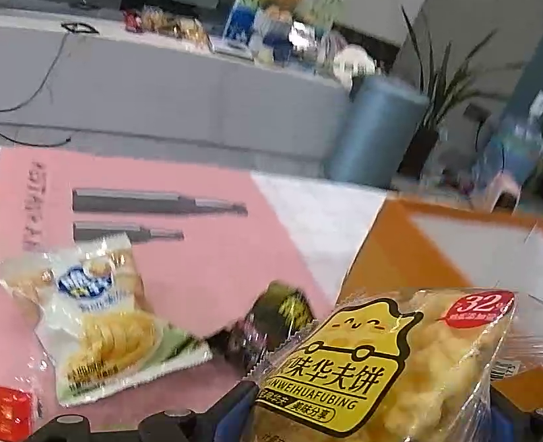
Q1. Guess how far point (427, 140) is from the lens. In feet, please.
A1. roughly 6.4 ft

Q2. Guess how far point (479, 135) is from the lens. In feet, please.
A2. roughly 7.6 ft

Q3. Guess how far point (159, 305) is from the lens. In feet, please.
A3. roughly 1.2 ft

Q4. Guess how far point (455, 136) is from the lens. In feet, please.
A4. roughly 7.5 ft

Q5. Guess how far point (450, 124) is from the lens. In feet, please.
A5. roughly 7.4 ft

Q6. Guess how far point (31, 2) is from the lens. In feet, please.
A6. roughly 4.6 ft

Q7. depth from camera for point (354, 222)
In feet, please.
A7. roughly 1.8 ft

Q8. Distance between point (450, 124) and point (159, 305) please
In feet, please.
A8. roughly 7.2 ft

